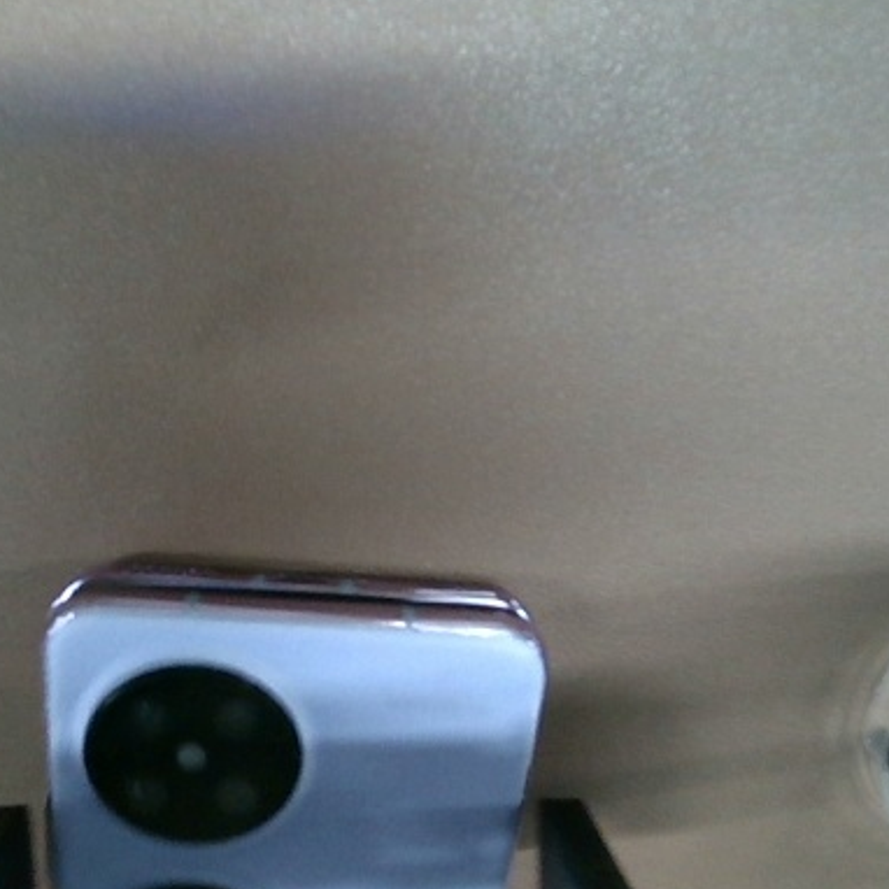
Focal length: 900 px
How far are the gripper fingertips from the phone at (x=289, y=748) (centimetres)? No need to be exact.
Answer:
4
